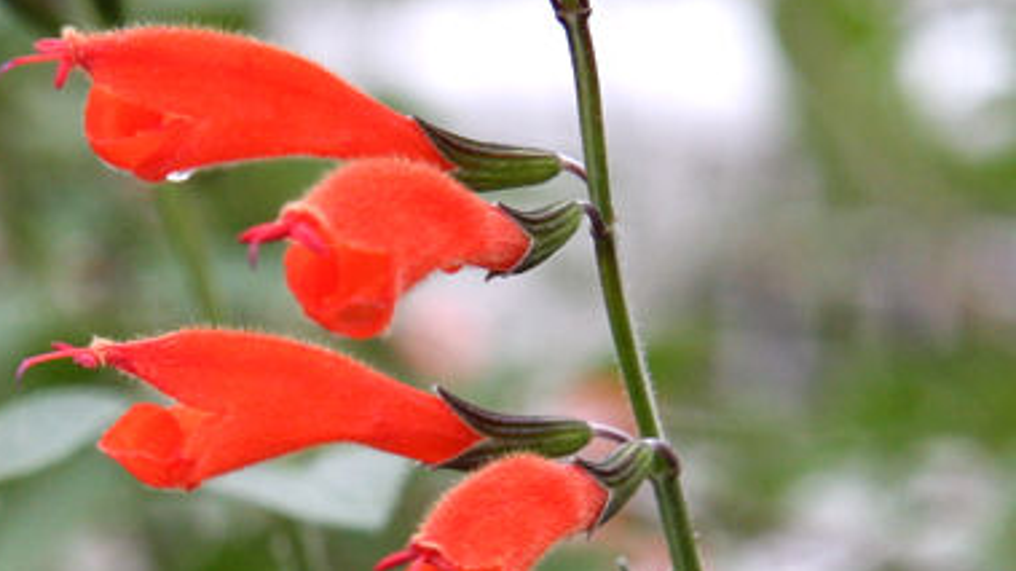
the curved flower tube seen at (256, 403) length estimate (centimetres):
3.3
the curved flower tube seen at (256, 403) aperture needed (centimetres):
0.9
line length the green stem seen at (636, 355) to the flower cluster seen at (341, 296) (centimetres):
2.1
